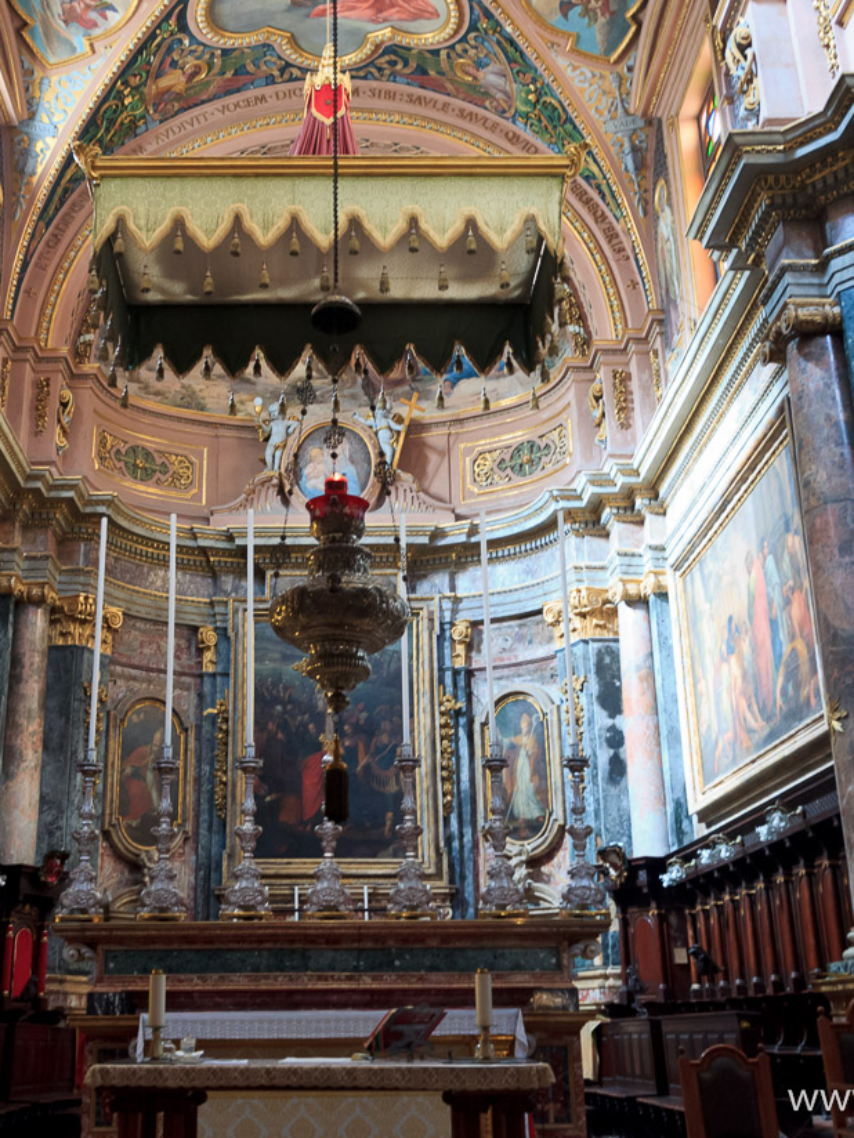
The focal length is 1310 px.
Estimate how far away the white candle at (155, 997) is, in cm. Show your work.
Endpoints: (158, 969), (157, 1032)
Real span ≈ 25.0 cm
Span in the image = √((158 − 157)² + (1032 − 969)²) = 63 px
Depth = focal length × real span / span in the image = 1310 × 25.0 / 63 = 519.8 cm
